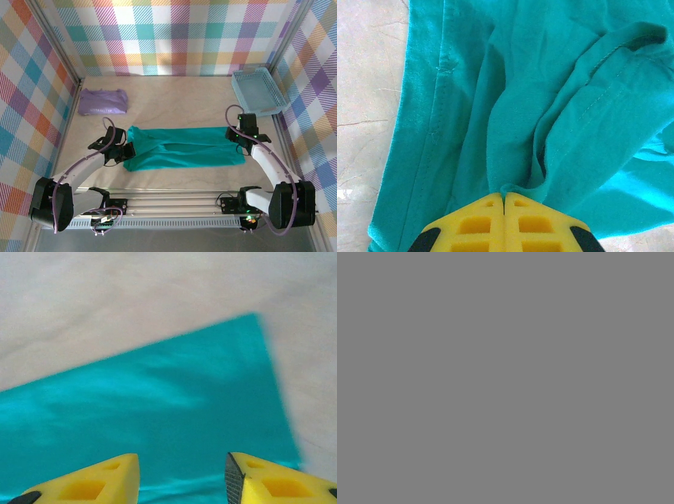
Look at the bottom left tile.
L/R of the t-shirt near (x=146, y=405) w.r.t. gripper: left
